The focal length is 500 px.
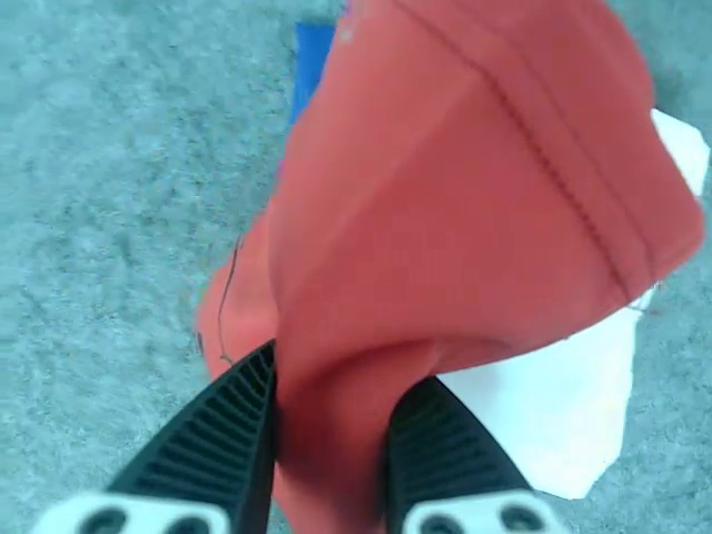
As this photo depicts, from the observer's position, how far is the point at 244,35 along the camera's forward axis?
0.22m

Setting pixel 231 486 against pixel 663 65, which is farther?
pixel 663 65

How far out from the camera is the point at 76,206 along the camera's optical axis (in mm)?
239

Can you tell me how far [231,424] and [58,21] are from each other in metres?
0.21

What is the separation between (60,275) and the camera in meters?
0.25

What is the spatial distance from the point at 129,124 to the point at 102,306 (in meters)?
0.09

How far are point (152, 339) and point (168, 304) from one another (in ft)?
0.07

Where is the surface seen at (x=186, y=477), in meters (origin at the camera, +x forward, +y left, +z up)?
(0.083, 0.027, -0.035)

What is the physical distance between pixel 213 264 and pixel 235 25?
4.25 inches

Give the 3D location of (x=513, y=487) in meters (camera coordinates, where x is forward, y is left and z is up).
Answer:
(0.081, -0.026, -0.036)

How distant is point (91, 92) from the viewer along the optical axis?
0.750ft

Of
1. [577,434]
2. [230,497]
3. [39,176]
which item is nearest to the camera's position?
[230,497]

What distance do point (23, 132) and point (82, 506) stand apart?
21.9cm

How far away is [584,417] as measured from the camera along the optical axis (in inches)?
7.43

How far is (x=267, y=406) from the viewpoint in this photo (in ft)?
0.34

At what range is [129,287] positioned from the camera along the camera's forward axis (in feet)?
0.81

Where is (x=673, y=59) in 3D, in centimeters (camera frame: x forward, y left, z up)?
(22.1, -14.1, 8.9)

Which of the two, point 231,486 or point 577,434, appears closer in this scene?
point 231,486

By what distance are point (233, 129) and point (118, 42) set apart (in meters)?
0.06

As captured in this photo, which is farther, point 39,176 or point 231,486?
point 39,176

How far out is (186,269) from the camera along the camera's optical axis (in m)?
0.24

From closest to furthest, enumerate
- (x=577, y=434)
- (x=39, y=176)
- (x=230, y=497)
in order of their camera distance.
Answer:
(x=230, y=497)
(x=577, y=434)
(x=39, y=176)

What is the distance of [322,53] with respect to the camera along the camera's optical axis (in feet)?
0.72
